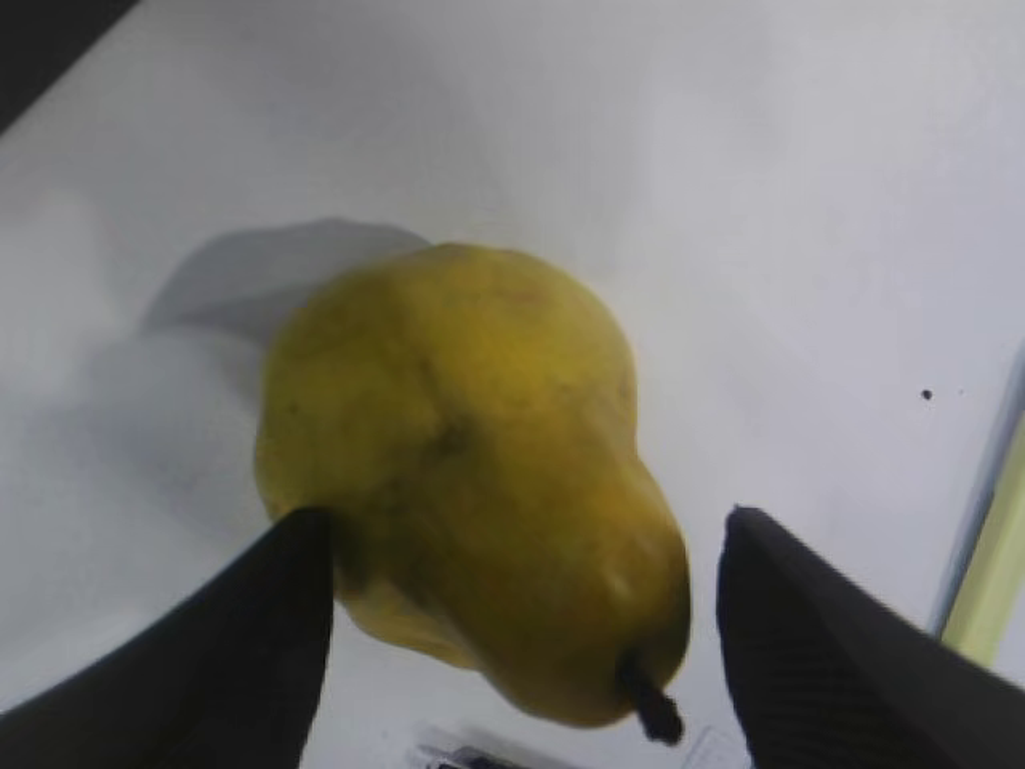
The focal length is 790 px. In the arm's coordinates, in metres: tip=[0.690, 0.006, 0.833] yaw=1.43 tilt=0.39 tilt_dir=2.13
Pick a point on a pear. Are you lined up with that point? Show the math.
Pear: pixel (473, 473)
Spot straight below the gripper: (528, 565)
Offset right in the picture ≈ -0.012 m
Offset up in the picture ≈ 0.019 m
Picture right, in the arm's axes = (cos(yaw), sin(yaw)) = (cos(1.43), sin(1.43)) = (0.140, 0.990)
Picture up, in the arm's axes = (-sin(yaw), cos(yaw)) = (-0.990, 0.140)
Move = offset right · picture right + offset up · picture up = -0.012 · (0.140, 0.990) + 0.019 · (-0.990, 0.140) = (-0.020, -0.009) m
Goal = tip + move = (0.690, 0.006) + (-0.020, -0.009) = (0.670, -0.003) m
Length of the move = √((-0.020)² + (-0.009)²) = 0.022 m
Lined up (within 0.02 m)? 0.022 ≥ 0.02, so no
